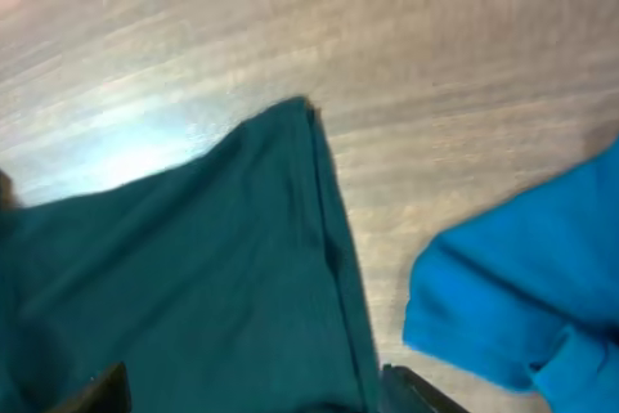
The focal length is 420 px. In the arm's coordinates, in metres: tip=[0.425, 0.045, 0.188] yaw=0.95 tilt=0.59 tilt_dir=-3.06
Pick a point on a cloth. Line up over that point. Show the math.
Cloth: at (180, 275)
Spot straight below the gripper: (381, 286)
Offset right in the image ≈ -0.161 m
Offset up in the image ≈ -0.001 m
Image right, in the arm's axes = (cos(yaw), sin(yaw)) = (cos(0.95), sin(0.95)) = (0.582, 0.813)
Image up, in the arm's axes = (-sin(yaw), cos(yaw)) = (-0.813, 0.582)
Move = offset right × image right + offset up × image up = -0.161 × (0.582, 0.813) + (-0.001) × (-0.813, 0.582) = (-0.093, -0.131) m
Target = tip + move = (0.425, 0.045) + (-0.093, -0.131) = (0.332, -0.086) m
Length of the move = √((-0.093)² + (-0.131)²) = 0.161 m
Lined up before the move (within 0.02 m)? 0.161 ≥ 0.02, so no
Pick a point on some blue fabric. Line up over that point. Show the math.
Blue fabric: at (534, 278)
Spot straight below the gripper: (381, 286)
Offset right in the image ≈ 0.086 m
Offset up in the image ≈ 0.011 m
Image right, in the arm's axes = (cos(yaw), sin(yaw)) = (cos(0.95), sin(0.95)) = (0.582, 0.813)
Image up, in the arm's axes = (-sin(yaw), cos(yaw)) = (-0.813, 0.582)
Move = offset right × image right + offset up × image up = 0.086 × (0.582, 0.813) + 0.011 × (-0.813, 0.582) = (0.041, 0.076) m
Target = tip + move = (0.425, 0.045) + (0.041, 0.076) = (0.466, 0.121) m
Length of the move = √(0.041² + 0.076²) = 0.086 m
Lined up before the move (within 0.02 m)? 0.086 ≥ 0.02, so no
